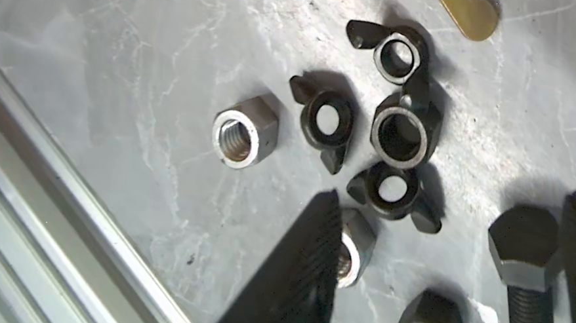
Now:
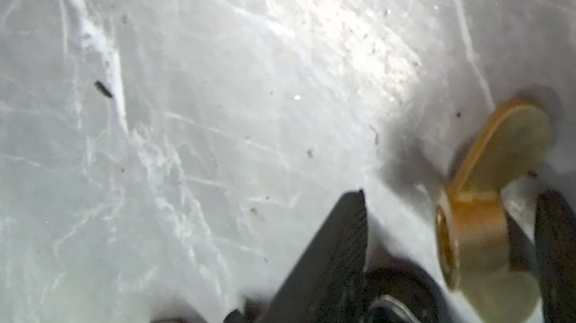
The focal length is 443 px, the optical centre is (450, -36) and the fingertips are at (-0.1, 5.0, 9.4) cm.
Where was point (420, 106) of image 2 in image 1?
out of view
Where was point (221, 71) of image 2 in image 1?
out of view
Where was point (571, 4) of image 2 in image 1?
out of view
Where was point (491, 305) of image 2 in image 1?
[464, 17]
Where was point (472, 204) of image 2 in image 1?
out of view
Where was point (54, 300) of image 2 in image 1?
[168, 101]
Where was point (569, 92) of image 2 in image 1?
out of view
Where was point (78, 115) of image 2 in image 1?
out of view
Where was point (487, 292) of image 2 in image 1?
[461, 7]
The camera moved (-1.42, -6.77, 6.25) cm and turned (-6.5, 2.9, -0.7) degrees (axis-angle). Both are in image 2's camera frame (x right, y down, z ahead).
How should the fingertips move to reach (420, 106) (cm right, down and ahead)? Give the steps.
In image 1: out of view, so can't triangulate
Depth by eye ~ 10.0 cm
Right of the camera ~ -0.7 cm
Down from the camera ~ 3.0 cm
Offset = (right, down, depth) - fingertips = (-0.7, 3.0, 10.0) - (-0.1, 5.0, 9.4) = (-0.6, -2.0, 0.6) cm
Between the fingers? maybe
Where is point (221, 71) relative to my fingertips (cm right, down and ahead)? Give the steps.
In image 1: out of view, so can't triangulate
Depth by eye ~ 11.2 cm
Right of the camera = (x - centre x) * depth / focal length = (221 - 450) * 11.2 / 443 = -5.8 cm
Down from the camera = (y - centre y) * depth / focal length = (71 - (-36)) * 11.2 / 443 = 2.7 cm
Offset = (right, down, depth) - fingertips = (-5.8, 2.7, 11.2) - (-0.1, 5.0, 9.4) = (-5.7, -2.3, 1.8) cm
Between the fingers? no
